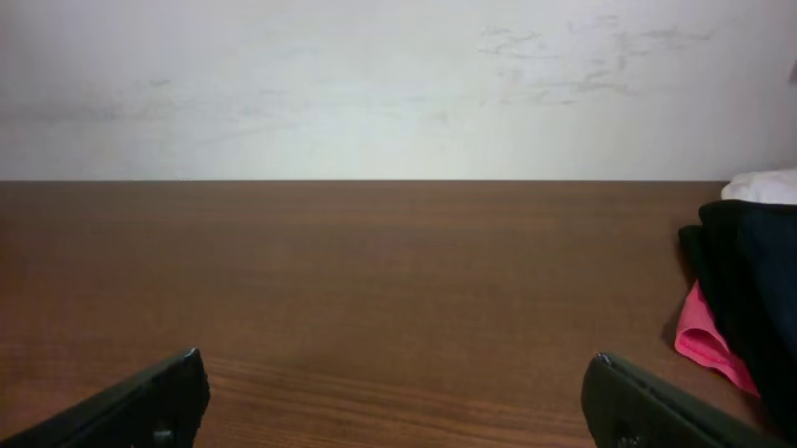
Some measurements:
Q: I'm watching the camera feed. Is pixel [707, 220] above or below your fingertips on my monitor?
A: Above
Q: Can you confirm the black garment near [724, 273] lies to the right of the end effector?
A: Yes
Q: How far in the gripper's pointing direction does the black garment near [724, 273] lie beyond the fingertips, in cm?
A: 20.0
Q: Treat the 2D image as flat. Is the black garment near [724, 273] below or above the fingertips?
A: Above
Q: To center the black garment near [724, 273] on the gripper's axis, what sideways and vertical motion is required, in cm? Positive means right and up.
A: [25.8, -9.6]
